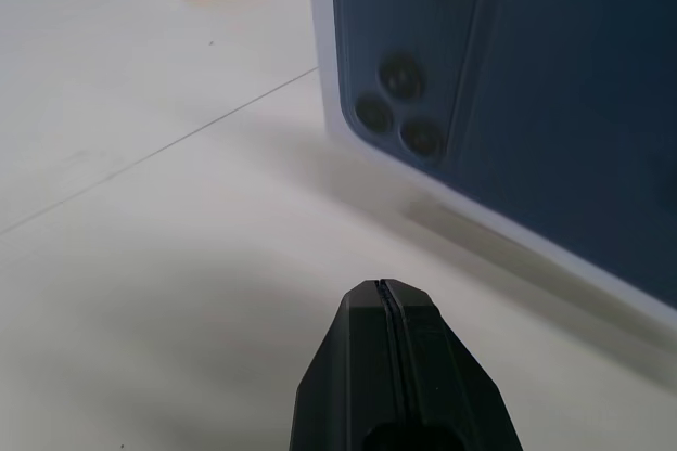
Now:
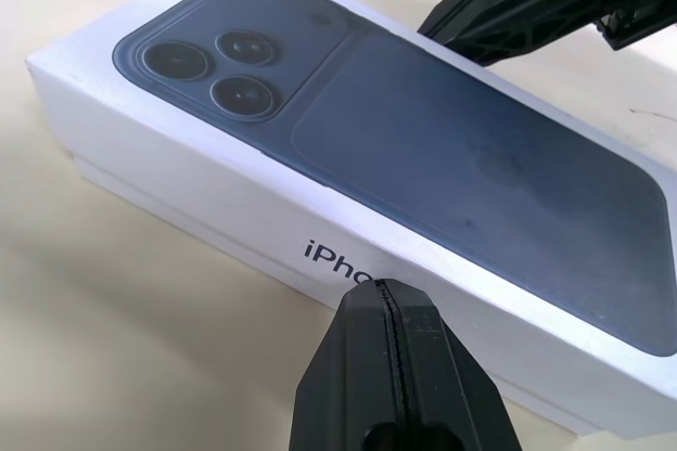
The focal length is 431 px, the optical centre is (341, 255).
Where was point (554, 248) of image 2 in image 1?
out of view
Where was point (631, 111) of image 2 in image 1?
out of view
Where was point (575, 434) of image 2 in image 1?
out of view
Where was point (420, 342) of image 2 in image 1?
on the gripper
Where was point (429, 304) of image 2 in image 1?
on the gripper
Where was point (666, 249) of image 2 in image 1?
out of view
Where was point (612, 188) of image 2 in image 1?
out of view
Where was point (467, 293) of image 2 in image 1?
out of view
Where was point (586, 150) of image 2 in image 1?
out of view
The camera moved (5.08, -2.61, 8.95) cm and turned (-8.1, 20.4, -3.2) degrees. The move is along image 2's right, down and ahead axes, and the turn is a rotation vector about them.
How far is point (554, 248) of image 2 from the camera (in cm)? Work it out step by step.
Same point in image 1: out of view, so can't triangulate
Estimated depth ≈ 10.3 cm
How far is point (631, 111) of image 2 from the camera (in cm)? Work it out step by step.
Same point in image 1: out of view, so can't triangulate
Estimated depth ≈ 25.1 cm
